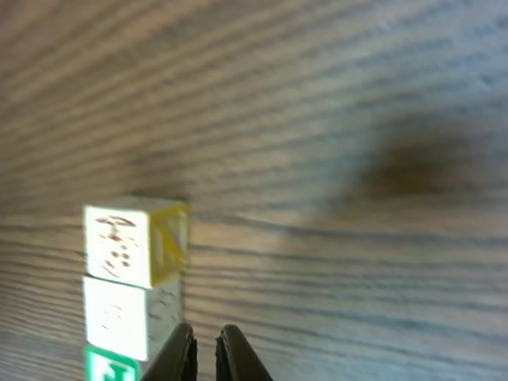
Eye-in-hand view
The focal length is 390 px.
**Question:** how far away is the whitish block @ column 131, row 313 from the camera in this shot
Answer in inches.
**Answer:** 6.0 in

**Question:** What width must the gripper clear to close on the whitish block @ column 131, row 313? Answer in inches.
**Answer:** 1.6 in

